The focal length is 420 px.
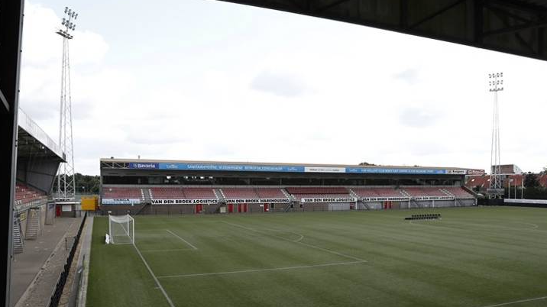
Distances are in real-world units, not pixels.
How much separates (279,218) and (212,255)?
2923 centimetres

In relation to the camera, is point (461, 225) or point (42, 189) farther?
point (42, 189)

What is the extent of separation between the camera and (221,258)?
24493 millimetres

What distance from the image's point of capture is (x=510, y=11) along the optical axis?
12.0m

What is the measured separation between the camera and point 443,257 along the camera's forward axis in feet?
81.4

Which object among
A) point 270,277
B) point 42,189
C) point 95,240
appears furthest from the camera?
point 42,189

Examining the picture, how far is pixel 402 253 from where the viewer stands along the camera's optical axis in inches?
1040

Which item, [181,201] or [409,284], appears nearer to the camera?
[409,284]

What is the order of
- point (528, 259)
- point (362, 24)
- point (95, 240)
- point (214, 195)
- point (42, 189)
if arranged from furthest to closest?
point (214, 195), point (42, 189), point (95, 240), point (528, 259), point (362, 24)

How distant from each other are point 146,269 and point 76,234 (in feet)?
63.6

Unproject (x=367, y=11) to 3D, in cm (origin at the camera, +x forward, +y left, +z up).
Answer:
(1025, -231, 349)

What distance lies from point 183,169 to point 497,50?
6100 centimetres

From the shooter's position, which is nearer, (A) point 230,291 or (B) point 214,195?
(A) point 230,291

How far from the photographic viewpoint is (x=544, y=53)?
12.9 m

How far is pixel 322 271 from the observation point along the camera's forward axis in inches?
820

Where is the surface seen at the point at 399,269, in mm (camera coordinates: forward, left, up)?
(21222, -6448, -5943)

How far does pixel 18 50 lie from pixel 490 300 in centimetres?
1708

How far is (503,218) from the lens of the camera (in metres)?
54.0

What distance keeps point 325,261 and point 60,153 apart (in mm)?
37782

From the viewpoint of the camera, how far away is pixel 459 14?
11.5m

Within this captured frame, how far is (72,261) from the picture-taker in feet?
78.5

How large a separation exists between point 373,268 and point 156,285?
426 inches

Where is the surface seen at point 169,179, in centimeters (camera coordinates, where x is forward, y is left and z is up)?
(7073, 1762, -433)
